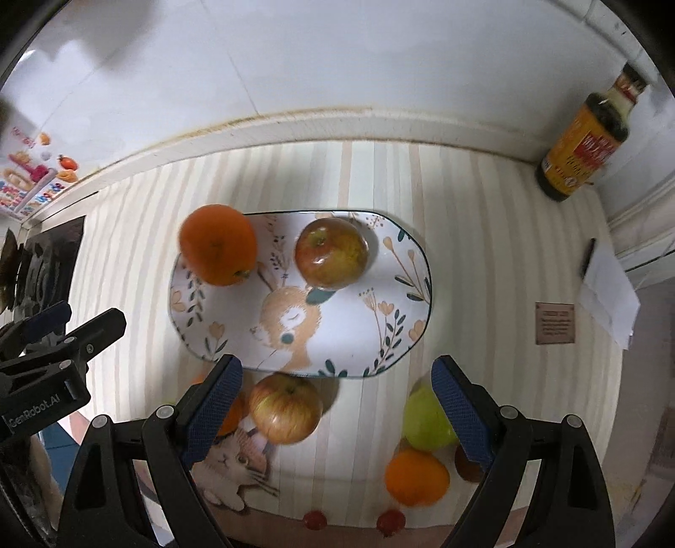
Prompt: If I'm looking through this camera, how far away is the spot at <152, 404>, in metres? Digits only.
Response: 0.254

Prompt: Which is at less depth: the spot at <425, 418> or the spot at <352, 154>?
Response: spot at <425, 418>

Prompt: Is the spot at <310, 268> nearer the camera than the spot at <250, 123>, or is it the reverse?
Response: spot at <310, 268>

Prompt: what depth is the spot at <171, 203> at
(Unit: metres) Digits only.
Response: 0.312

